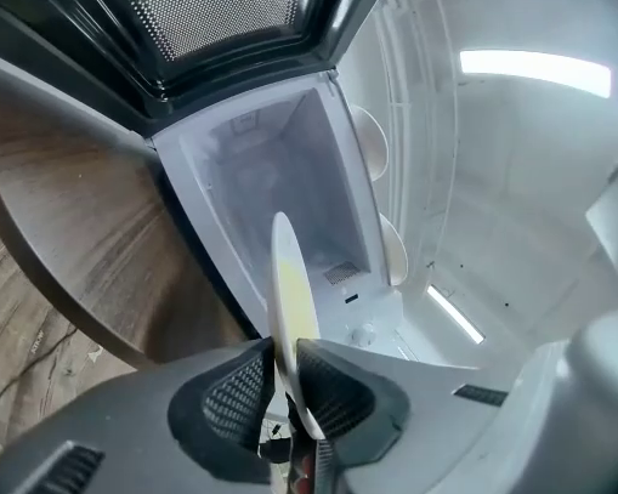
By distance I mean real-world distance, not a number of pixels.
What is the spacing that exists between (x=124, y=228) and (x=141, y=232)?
2.0 centimetres

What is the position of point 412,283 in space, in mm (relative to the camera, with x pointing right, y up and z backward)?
(2276, -800, -3786)

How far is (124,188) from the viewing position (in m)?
0.110

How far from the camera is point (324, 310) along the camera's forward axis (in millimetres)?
286

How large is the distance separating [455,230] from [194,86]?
369.3 centimetres

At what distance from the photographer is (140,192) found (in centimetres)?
13.2

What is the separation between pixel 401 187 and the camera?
2.408 meters

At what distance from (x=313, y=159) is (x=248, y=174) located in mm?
186

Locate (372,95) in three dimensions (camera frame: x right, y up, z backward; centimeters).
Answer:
(88.0, 199.0, -196.7)

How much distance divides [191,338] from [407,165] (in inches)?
106.39

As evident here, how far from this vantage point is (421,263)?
11.222 feet

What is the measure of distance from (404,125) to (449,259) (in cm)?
254.8

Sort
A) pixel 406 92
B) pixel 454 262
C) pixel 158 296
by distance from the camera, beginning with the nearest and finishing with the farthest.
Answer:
pixel 158 296, pixel 406 92, pixel 454 262

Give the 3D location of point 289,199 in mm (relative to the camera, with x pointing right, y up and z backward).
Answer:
(-49, 123, -464)

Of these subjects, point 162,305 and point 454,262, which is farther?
point 454,262

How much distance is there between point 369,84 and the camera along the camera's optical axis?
1.872 metres

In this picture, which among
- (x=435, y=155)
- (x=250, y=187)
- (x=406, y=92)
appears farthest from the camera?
(x=435, y=155)

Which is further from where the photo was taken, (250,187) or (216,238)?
(250,187)

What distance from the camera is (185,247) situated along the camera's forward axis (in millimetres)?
191

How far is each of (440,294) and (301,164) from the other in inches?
132.57

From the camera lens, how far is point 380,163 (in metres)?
0.219

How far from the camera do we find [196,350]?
0.132 m

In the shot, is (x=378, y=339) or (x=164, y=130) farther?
(x=378, y=339)
